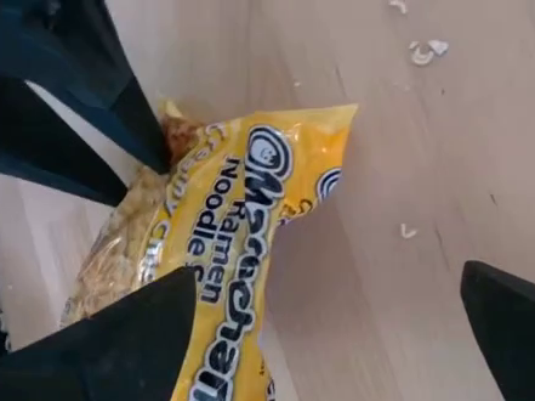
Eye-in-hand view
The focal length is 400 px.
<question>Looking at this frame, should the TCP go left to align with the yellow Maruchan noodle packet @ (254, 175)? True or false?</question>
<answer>true</answer>
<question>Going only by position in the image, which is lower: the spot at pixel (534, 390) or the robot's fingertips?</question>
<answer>the spot at pixel (534, 390)</answer>
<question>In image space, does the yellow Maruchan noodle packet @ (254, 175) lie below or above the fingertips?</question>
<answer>above</answer>
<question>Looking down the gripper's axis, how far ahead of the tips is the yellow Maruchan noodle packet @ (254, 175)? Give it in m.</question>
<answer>0.040 m</answer>
